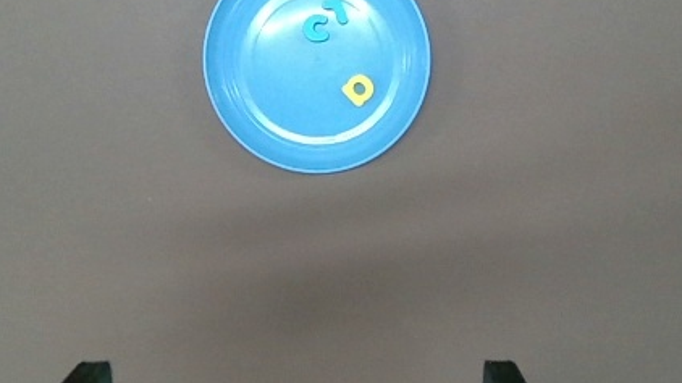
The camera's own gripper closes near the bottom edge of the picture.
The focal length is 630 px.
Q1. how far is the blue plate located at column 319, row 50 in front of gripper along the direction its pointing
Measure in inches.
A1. 16.0 in

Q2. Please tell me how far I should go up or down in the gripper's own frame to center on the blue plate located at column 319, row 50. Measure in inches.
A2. 4.1 in up

